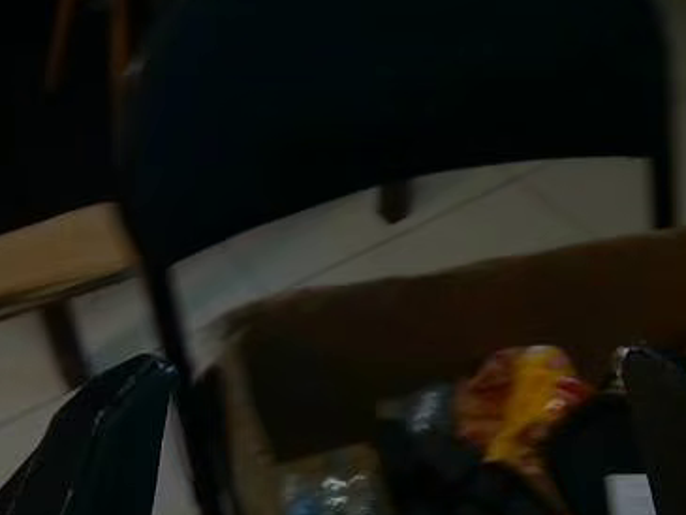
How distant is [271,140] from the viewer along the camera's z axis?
528 mm

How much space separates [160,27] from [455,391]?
31.4 centimetres

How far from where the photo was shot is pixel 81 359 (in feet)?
3.52

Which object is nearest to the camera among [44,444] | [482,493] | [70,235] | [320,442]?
[44,444]

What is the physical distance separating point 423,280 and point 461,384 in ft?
0.28

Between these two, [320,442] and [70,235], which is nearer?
[70,235]

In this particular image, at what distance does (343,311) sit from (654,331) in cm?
24.8

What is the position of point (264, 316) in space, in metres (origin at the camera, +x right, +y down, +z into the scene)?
(-0.050, 0.038, 0.484)

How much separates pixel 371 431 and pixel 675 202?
0.31 m

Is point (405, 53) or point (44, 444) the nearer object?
point (44, 444)

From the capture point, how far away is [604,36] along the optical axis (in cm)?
57.6

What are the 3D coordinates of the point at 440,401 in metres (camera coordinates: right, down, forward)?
(0.067, 0.100, 0.531)

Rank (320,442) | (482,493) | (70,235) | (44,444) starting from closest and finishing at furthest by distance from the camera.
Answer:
(44,444) < (70,235) < (482,493) < (320,442)

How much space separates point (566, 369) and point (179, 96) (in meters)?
0.30

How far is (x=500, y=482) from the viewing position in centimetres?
45.3

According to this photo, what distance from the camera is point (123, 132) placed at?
49.0 cm

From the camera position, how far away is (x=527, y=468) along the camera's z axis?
1.487 ft

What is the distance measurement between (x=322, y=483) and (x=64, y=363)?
0.65m

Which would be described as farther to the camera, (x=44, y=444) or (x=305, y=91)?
(x=305, y=91)

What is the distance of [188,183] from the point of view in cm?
51.0

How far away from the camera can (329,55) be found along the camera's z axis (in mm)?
526

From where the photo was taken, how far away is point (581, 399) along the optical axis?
44.5 centimetres

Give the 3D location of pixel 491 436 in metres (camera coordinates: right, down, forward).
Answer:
(0.091, 0.110, 0.472)
